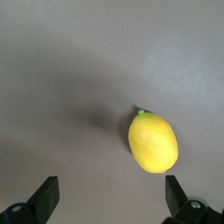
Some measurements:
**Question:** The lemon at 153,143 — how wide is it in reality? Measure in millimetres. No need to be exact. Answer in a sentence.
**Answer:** A gripper closing on the lemon at 153,143 needs an opening of about 73 mm.

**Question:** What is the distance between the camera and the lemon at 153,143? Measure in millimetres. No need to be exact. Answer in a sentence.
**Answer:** From where the picture was taken, the lemon at 153,143 is about 227 mm away.

